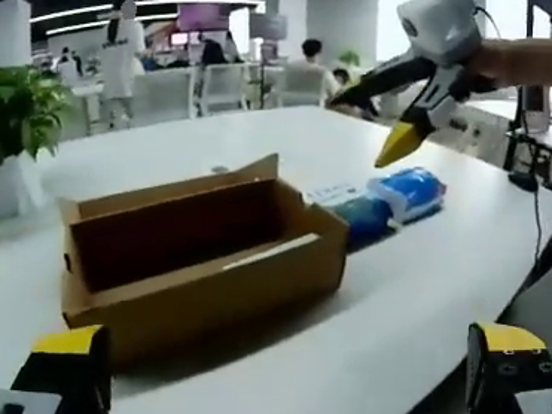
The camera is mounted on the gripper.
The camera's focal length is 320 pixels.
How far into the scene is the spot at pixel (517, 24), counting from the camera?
3.10 m
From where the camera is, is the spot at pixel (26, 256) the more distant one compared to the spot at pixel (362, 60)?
no
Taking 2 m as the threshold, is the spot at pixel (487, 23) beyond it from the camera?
yes
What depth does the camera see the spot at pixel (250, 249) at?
0.44 m
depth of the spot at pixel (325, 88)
3.12 m
